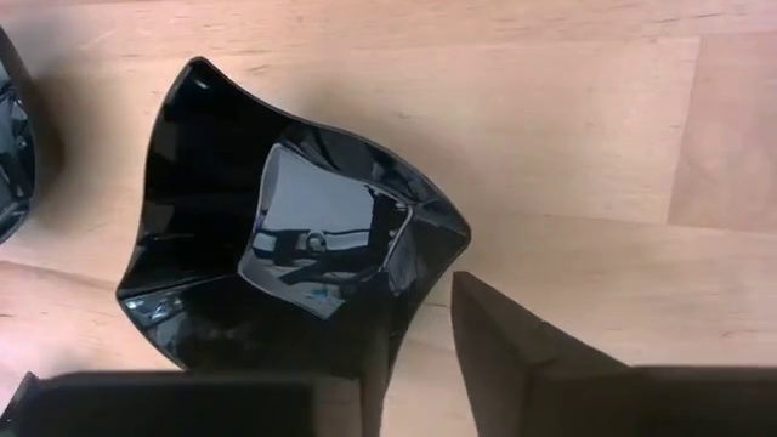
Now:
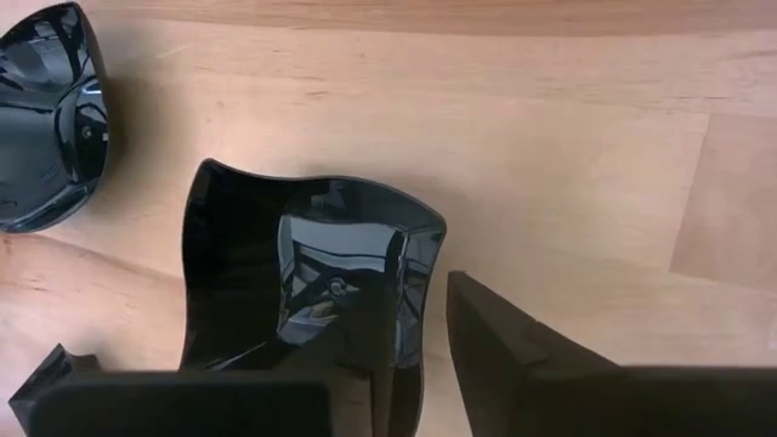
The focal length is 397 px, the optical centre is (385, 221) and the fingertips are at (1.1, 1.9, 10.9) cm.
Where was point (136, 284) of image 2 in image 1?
[103, 299]
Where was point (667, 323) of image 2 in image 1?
[669, 283]
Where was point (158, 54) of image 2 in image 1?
[79, 45]
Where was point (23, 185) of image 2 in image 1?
out of view
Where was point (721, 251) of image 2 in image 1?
[723, 195]
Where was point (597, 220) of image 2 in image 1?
[585, 174]
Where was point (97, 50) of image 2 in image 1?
[12, 51]
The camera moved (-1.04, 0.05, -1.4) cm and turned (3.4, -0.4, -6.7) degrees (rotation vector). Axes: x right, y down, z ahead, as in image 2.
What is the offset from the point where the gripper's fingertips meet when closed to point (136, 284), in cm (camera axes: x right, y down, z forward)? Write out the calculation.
In image 1: (103, 299)
Lens distortion: small
Corrected for the turn = (103, 299) rotated by (-3.4, 0.4, 6.7) degrees = (95, 290)
Parallax in x = 95 - 136 = -41 px
Pixels from centre = 95 - 385 = -290 px
Depth = (focal length * move right - pixels from centre * move ahead) / parallax = (397 * (-1.04) - (-290) * (-1.4)) / (-41) = (-412.88 - 406) / (-41) = -818.88 / (-41) = 20.0 cm
Right of the camera: about -12.7 cm
Down from the camera: about 3.2 cm
Offset = (right, down, depth) - fingertips = (-12.7, 3.2, 20.0) - (1.1, 1.9, 10.9) = (-13.8, 1.3, 9.1) cm
Is that point where the fingertips would close? no
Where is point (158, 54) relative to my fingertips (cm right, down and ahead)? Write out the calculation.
In image 1: (79, 45)
Lens distortion: small
Corrected for the turn = (79, 45) rotated by (-3.4, 0.4, 6.7) degrees = (112, 40)
Parallax in x = 112 - 158 = -46 px
Pixels from centre = 112 - 385 = -273 px
Depth = (focal length * move right - pixels from centre * move ahead) / parallax = (397 * (-1.04) - (-273) * (-1.4)) / (-46) = (-412.88 - 382.2) / (-46) = -795.08 / (-46) = 17.3 cm
Right of the camera: about -10.0 cm
Down from the camera: about -7.4 cm
Offset = (right, down, depth) - fingertips = (-10.0, -7.4, 17.3) - (1.1, 1.9, 10.9) = (-11.1, -9.3, 6.4) cm
Is that point where the fingertips would close? no
